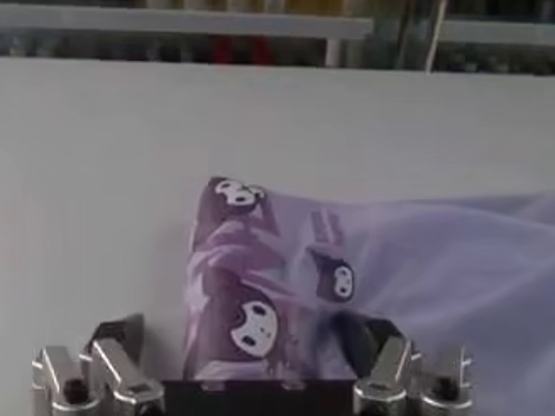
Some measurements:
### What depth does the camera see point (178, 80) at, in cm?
47.7

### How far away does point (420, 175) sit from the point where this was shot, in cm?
38.4

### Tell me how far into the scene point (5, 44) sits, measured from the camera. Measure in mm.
1113

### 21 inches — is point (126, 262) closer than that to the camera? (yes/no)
yes

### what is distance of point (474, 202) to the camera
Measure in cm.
34.7

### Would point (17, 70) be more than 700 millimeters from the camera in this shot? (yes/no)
no

